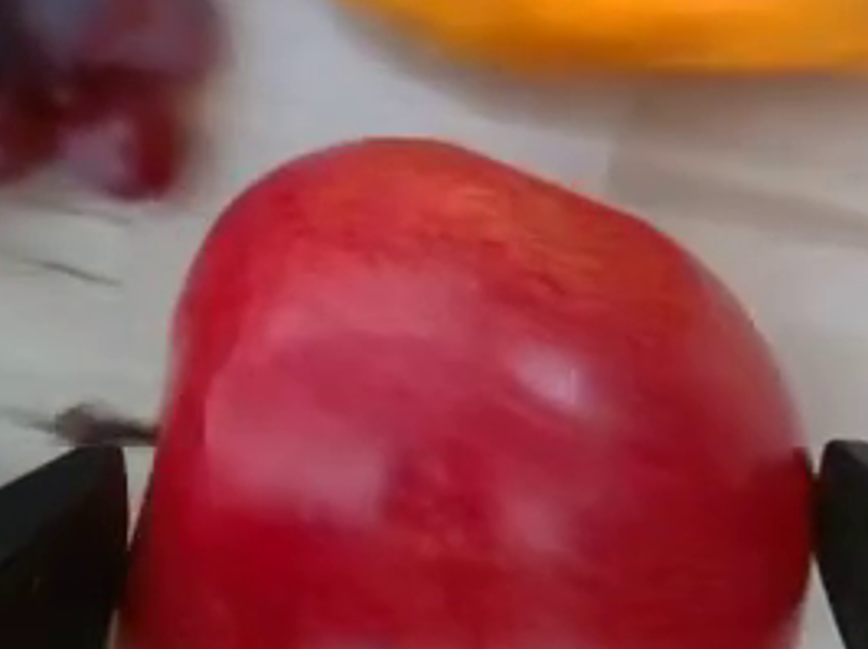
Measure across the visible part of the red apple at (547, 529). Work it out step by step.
True size ≈ 6.3 cm
Opposite edges: (156, 458), (804, 577)
Size in the image = √((804 − 156)² + (577 − 458)²) = 659 px
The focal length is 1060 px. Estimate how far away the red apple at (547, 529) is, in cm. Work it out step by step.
Distance = focal length × true size / size in the image = 1060 × 6.3 / 659 = 10.1 cm
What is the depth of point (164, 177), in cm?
16.4
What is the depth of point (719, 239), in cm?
15.5
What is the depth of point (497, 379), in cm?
9.5
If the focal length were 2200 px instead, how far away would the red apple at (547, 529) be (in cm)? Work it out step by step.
Distance = focal length × true size / size in the image = 2200 × 6.3 / 659 = 21.0 cm
